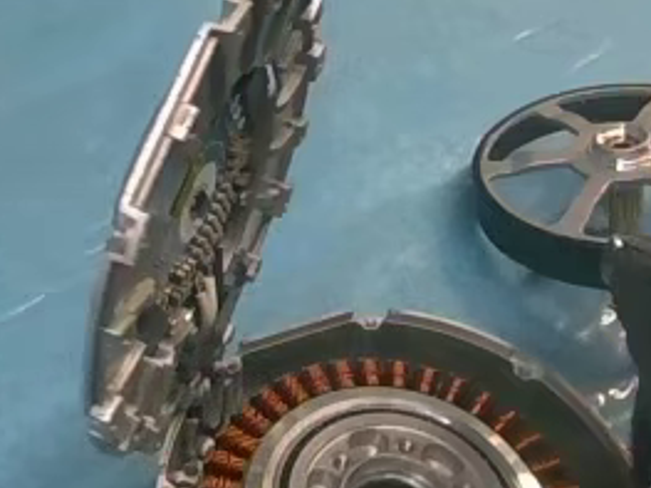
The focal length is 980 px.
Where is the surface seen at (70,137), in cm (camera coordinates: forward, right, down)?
(30.8, -8.3, -3.4)

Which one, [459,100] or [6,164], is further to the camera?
[459,100]

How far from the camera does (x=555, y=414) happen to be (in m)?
0.210

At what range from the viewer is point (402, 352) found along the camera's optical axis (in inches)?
8.71

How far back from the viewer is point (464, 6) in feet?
1.313

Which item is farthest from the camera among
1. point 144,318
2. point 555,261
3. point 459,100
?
point 459,100

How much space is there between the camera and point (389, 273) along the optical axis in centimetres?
27.6

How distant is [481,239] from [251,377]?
10.8 cm

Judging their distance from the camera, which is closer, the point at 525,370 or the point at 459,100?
the point at 525,370

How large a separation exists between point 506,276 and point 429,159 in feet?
0.178

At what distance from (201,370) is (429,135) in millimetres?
172

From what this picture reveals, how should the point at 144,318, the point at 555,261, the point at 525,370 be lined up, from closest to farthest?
1. the point at 144,318
2. the point at 525,370
3. the point at 555,261

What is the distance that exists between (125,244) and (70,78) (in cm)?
22.3

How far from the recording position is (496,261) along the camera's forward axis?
285mm

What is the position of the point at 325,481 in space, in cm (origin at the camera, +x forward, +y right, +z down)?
(18.8, -0.1, 4.4)

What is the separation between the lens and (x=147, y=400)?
151mm

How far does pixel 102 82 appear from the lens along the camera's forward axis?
33.4 cm

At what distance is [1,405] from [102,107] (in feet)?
0.420

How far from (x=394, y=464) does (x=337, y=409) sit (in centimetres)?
1.5

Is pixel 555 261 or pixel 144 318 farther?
pixel 555 261

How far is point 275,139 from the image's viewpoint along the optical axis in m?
0.180

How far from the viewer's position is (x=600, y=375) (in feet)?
0.847

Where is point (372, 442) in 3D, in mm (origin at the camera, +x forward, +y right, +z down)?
(198, 9, 39)
